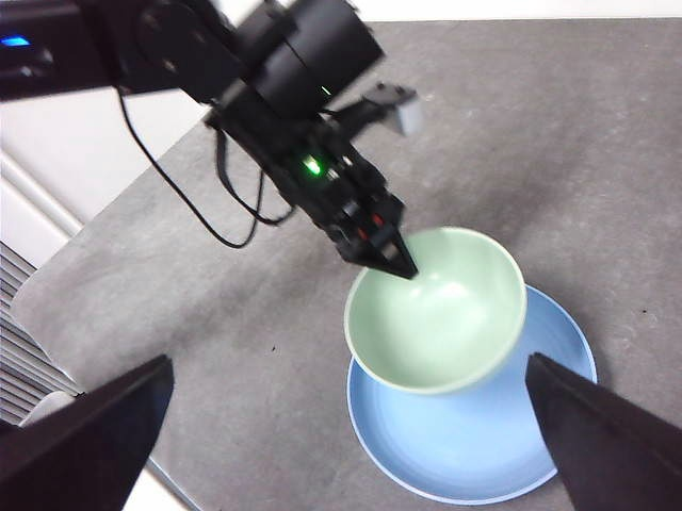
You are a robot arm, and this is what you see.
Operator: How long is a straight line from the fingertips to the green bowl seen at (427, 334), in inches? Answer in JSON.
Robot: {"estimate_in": 10.7}
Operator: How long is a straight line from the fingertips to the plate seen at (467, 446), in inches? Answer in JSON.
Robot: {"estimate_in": 11.7}
